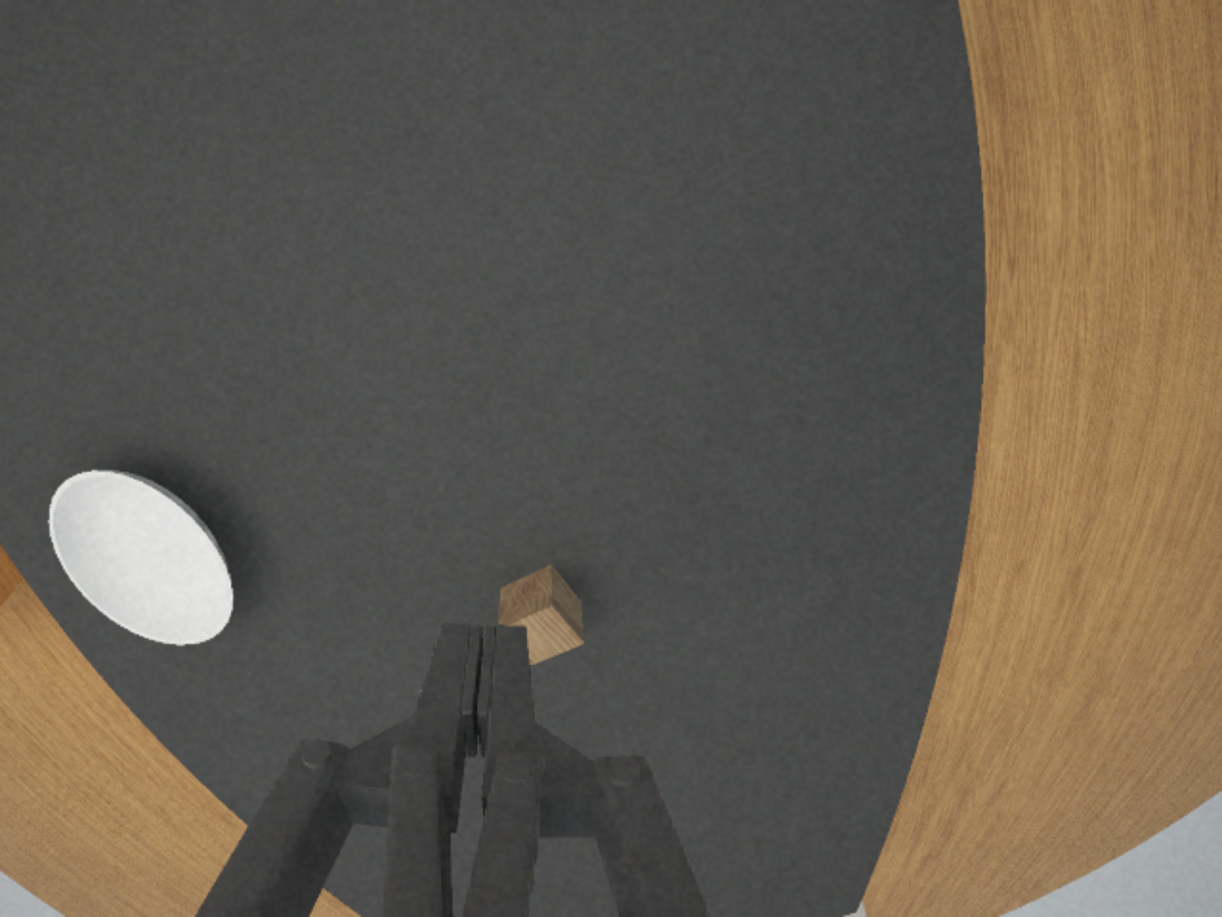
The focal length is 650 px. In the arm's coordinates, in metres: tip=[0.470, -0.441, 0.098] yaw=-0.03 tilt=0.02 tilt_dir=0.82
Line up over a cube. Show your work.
Cube: pixel (543, 614)
Going straight down, the gripper lands at: (517, 338)
Gap right in the picture ≈ 0.013 m
Gap up in the picture ≈ -0.122 m
Picture right, in the arm's axes = (cos(yaw), sin(yaw)) = (cos(-0.03), sin(-0.03)) = (1.000, -0.030)
Picture up, in the arm's axes = (-sin(yaw), cos(yaw)) = (0.030, 1.000)
Move = gap right × picture right + gap up × picture up = 0.013 × (1.000, -0.030) + (-0.122) × (0.030, 1.000) = (0.009, -0.122) m
Goal = tip + move = (0.470, -0.441) + (0.009, -0.122) = (0.479, -0.563) m
Distance to move = √(0.009² + (-0.122)²) = 0.122 m
Already lined up (within 0.02 m)? 0.122 ≥ 0.02, so no
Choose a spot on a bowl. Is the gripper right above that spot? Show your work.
Bowl: pixel (142, 556)
Going straight down, the gripper lands at: (517, 338)
Gap right in the picture ≈ -0.213 m
Gap up in the picture ≈ -0.121 m
Picture right, in the arm's axes = (cos(yaw), sin(yaw)) = (cos(-0.03), sin(-0.03)) = (1.000, -0.030)
Picture up, in the arm's axes = (-sin(yaw), cos(yaw)) = (0.030, 1.000)
Move = gap right × picture right + gap up × picture up = -0.213 × (1.000, -0.030) + (-0.121) × (0.030, 1.000) = (-0.217, -0.115) m
Goal = tip + move = (0.470, -0.441) + (-0.217, -0.115) = (0.253, -0.556) m
Distance to move = √((-0.217)² + (-0.115)²) = 0.246 m
Lined up (within 0.02 m)? 0.246 ≥ 0.02, so no
